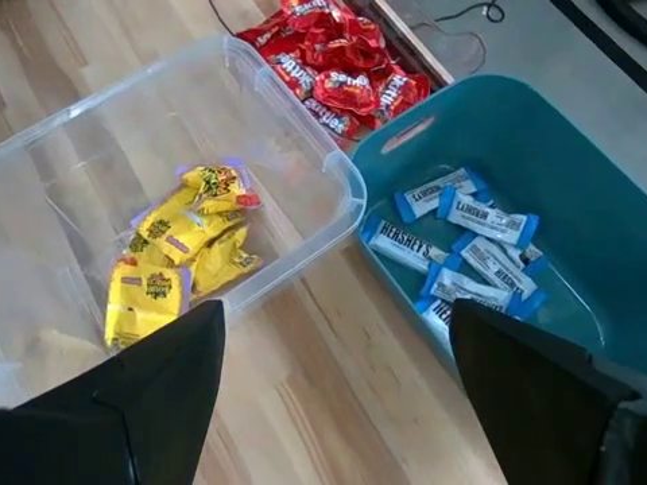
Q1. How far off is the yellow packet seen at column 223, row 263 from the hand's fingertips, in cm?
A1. 30.0

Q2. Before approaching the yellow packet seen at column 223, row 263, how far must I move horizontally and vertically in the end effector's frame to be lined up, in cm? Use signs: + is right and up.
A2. -8.3, -10.2

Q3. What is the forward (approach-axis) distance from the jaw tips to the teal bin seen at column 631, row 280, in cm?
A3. 23.1

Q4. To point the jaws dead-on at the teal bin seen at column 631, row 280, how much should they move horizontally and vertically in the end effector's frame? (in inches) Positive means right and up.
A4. 10.4, -4.0

